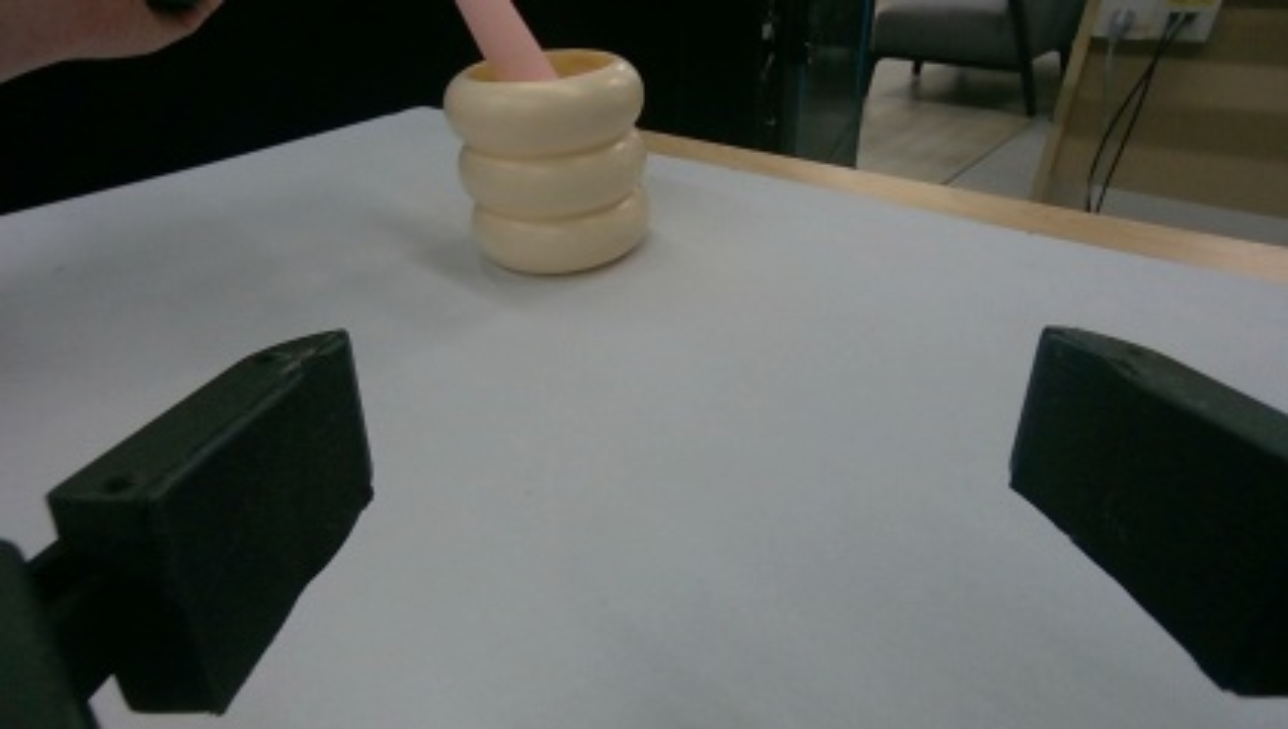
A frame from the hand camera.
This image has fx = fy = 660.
The real-world width of the cup @ (551, 153) is close to 9.7 cm.
The 3D distance between the pink handle @ (502, 37) and the cup @ (551, 153) comes to 5.9 cm.
